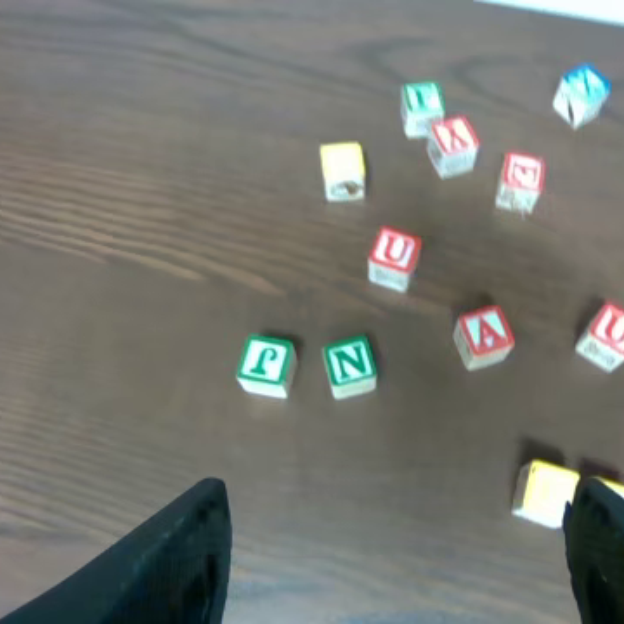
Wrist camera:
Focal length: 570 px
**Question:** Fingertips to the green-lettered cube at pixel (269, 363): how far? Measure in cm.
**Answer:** 27.1 centimeters from the fingertips.

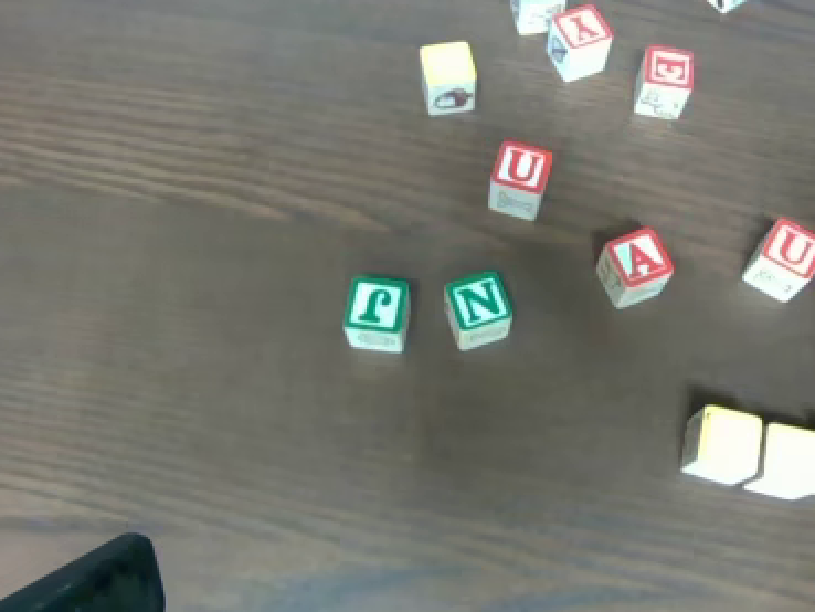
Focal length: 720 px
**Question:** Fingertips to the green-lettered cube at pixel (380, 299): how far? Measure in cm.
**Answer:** 28.9 centimeters from the fingertips.

